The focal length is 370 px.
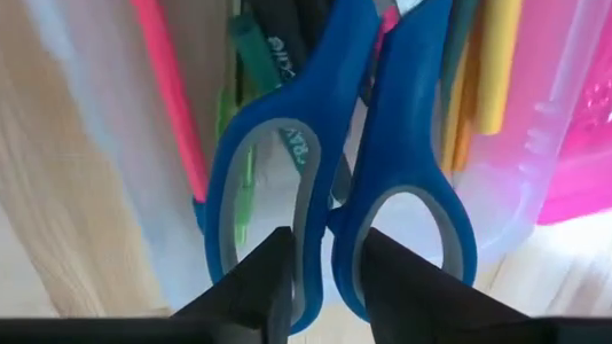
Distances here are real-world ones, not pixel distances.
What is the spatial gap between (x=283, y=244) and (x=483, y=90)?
0.09 meters

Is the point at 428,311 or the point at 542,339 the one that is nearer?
the point at 542,339

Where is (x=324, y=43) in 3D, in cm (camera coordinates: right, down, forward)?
(0.4, -3.0, 8.7)

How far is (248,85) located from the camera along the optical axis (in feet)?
0.38

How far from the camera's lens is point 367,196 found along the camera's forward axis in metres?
0.09

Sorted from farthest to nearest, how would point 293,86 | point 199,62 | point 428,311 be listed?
1. point 199,62
2. point 293,86
3. point 428,311

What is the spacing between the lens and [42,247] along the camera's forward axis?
0.13 meters

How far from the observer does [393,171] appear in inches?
3.63

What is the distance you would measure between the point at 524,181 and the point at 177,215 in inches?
5.09

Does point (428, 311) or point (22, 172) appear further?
point (22, 172)

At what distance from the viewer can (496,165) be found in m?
0.14

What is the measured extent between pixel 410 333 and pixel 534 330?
0.03 m

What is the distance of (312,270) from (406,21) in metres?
0.06

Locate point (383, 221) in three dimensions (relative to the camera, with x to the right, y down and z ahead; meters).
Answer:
(0.034, 0.022, 0.168)

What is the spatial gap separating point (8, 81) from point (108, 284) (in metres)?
0.09

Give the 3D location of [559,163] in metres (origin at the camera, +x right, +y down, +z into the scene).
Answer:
(0.121, -0.004, 0.183)

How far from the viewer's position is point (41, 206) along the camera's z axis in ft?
0.41

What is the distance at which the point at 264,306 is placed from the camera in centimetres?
6.2

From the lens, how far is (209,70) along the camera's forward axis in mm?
117

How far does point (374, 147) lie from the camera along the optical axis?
0.295 ft

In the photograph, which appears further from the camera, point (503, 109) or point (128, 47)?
point (503, 109)

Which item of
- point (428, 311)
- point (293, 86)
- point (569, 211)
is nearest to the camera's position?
point (428, 311)
